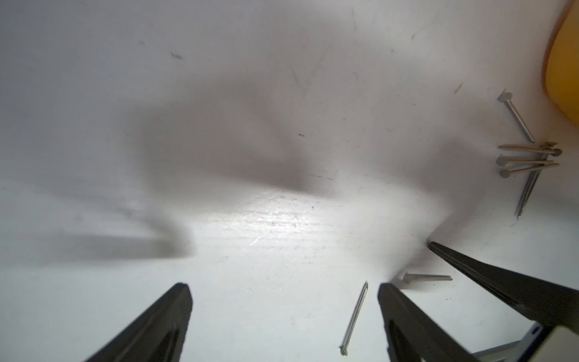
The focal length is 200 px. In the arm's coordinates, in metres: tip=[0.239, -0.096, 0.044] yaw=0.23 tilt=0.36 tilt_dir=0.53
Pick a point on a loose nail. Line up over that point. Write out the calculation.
Loose nail: pixel (355, 316)
Spot straight below the gripper: (267, 244)
Offset right in the image ≈ 0.076 m
Offset up in the image ≈ -0.092 m
Image right, in the arm's axes = (cos(yaw), sin(yaw)) = (cos(0.23), sin(0.23)) = (0.974, 0.228)
Image up, in the arm's axes = (-sin(yaw), cos(yaw)) = (-0.228, 0.974)
Move = offset right × image right + offset up × image up = 0.076 × (0.974, 0.228) + (-0.092) × (-0.228, 0.974) = (0.095, -0.072) m
Target = tip + move = (0.239, -0.096) + (0.095, -0.072) = (0.334, -0.168) m
Distance to move = √(0.095² + (-0.072)²) = 0.119 m
Lined up before moving (within 0.02 m)? 0.119 ≥ 0.02, so no
